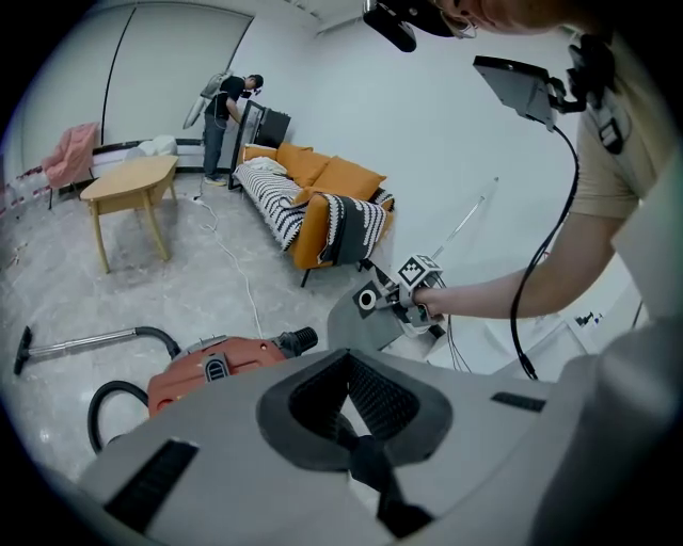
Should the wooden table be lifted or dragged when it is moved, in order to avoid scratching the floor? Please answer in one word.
Lifted

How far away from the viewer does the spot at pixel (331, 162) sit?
1146 millimeters.

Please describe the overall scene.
The photo shows a wide-angle view of a room with pale walls and a grey floor, furnished with a wooden table and an orange sofa draped with patterned fabric. A red vacuum cleaner with a hose lies on the floor in the foreground. One person stands in the background, while another, partly visible at the right, holds a gripper device bearing a black-and-white marker.

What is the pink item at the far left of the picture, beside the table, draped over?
It appears to be draped over a chair.

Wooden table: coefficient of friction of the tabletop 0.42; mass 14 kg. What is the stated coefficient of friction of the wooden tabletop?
It is 0.42.

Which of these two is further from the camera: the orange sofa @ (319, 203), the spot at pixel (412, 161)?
The spot at pixel (412, 161).

